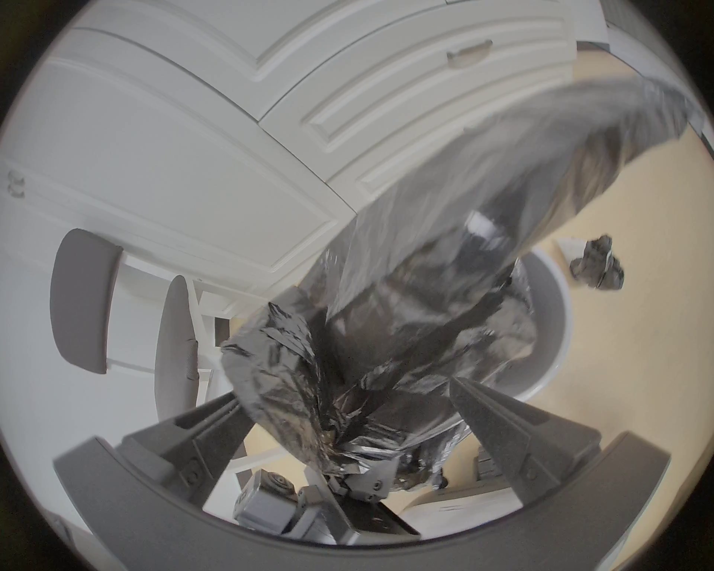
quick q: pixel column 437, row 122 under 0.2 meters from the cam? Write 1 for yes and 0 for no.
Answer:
0
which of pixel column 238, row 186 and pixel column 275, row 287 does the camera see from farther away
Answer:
It would be pixel column 275, row 287.
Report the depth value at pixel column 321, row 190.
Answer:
Somewhere near 0.420 meters.
